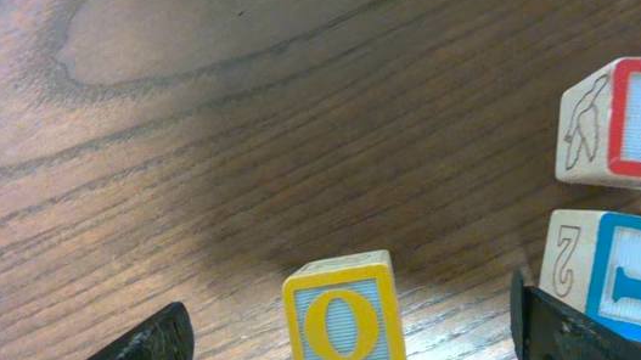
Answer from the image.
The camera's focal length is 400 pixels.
What is the distance between the camera and the spot at (311, 29)?
A. 0.03 m
B. 0.06 m
C. 0.31 m
D. 0.14 m
D. 0.14 m
I need to know if the spot at (110, 65) is closer than 0.3 m to the camera.
A. Yes
B. No
A. Yes
Pick the farther one: the spot at (609, 102) or the spot at (207, 167).
A. the spot at (207, 167)
B. the spot at (609, 102)
A. the spot at (207, 167)
Can you measure the spot at (311, 29) to the spot at (110, 65)?
A. 0.04 m
B. 0.11 m
C. 0.08 m
D. 0.05 m
C. 0.08 m
Find the distance between the spot at (207, 167) and the spot at (511, 208).
A. 0.06 m
B. 0.11 m
B. 0.11 m
Please determine whether the spot at (511, 208) is closer to the camera than the spot at (10, 34).
A. Yes
B. No
A. Yes
